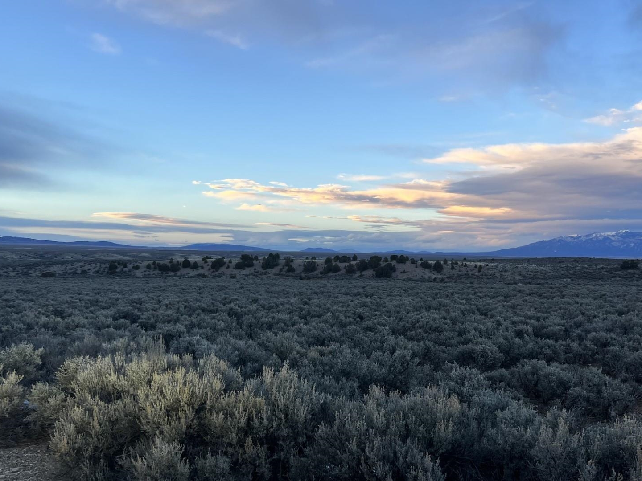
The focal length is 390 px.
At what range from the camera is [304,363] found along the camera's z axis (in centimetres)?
802

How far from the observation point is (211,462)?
3817 mm

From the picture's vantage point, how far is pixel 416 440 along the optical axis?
3.82 meters

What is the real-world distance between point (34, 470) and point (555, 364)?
8.55 metres

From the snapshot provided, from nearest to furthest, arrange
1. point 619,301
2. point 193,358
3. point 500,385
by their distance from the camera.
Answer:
1. point 500,385
2. point 193,358
3. point 619,301

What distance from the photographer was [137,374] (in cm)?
548

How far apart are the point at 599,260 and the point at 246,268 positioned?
63.8m

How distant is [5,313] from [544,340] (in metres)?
18.5

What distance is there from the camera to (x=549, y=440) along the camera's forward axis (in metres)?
3.56

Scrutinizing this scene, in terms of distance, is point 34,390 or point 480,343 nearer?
point 34,390

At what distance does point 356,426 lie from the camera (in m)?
3.98

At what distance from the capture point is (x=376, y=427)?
13.5 feet

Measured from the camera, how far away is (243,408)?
4.56 meters

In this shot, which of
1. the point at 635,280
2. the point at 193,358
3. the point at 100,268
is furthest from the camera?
the point at 100,268

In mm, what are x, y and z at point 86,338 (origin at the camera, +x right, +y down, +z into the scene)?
(-5113, 2187, 9222)

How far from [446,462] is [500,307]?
1347 cm

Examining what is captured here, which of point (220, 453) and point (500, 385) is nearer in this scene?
point (220, 453)

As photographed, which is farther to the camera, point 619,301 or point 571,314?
point 619,301

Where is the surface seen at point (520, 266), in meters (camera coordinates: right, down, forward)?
(28.62, 3.82, 53.42)

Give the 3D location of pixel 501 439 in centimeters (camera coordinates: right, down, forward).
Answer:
(188, 207, 389)

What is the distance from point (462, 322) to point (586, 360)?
4442 mm

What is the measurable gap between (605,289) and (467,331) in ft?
64.1

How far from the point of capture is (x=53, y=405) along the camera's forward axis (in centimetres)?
508
